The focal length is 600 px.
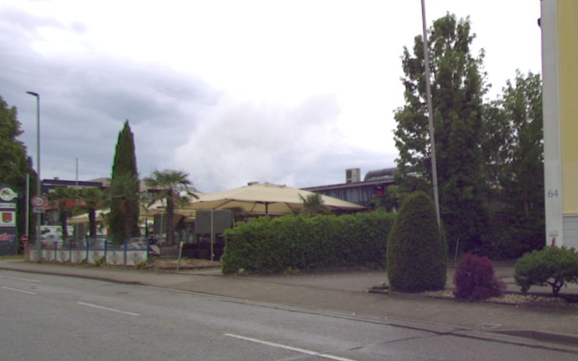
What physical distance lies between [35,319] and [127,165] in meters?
19.3

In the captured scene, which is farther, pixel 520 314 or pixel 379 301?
pixel 379 301

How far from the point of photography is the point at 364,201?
30.8m

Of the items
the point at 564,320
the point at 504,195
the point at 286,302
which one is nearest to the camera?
the point at 564,320

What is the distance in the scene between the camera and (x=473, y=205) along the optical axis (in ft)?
87.1

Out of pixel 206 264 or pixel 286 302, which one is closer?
pixel 286 302

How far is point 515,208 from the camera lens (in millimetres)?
30967

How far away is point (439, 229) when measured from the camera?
44.2 ft

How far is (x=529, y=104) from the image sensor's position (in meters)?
29.9

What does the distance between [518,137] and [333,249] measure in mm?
17824

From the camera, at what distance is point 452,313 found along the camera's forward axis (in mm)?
11164

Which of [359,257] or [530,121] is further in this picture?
[530,121]

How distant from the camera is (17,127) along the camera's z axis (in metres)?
70.8

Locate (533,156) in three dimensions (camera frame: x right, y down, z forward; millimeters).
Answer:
(12588, -1225, 29225)

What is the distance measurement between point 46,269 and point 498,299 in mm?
25512

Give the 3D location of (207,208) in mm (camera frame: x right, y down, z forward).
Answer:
(-3975, 1416, 31264)

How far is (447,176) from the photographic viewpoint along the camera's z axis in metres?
26.1

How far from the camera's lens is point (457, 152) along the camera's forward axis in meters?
25.8

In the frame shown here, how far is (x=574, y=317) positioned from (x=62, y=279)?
19978 millimetres

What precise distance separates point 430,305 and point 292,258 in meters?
9.02

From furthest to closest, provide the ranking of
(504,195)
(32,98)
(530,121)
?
(504,195) > (32,98) > (530,121)

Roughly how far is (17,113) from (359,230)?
198 feet

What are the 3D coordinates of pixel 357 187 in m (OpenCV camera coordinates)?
(4.08, 0.39, 34.95)
